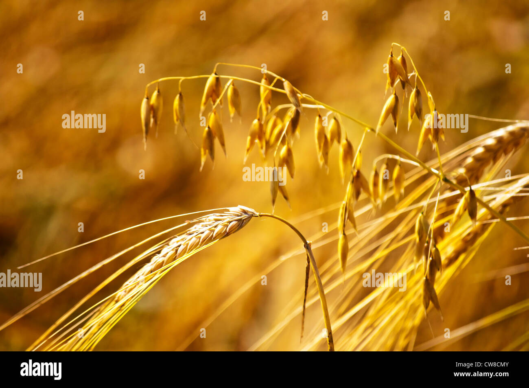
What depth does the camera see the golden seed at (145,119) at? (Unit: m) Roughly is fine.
Roughly 0.17m from the viewpoint.
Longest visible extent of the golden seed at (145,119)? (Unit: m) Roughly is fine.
About 0.02m, I think.
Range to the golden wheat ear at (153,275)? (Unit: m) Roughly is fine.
Maybe 0.15m.
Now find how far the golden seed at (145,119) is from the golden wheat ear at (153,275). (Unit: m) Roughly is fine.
About 0.07m, straight-line.
